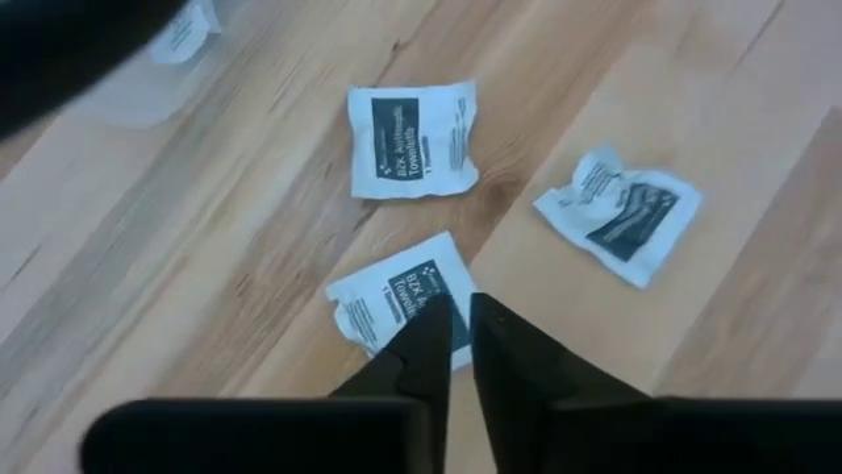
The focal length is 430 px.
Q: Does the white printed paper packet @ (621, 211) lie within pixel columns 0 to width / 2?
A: no
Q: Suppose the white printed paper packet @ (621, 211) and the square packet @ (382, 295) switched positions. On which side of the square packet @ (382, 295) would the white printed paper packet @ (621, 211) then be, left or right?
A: left
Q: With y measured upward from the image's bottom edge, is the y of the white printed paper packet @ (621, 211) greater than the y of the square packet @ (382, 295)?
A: yes
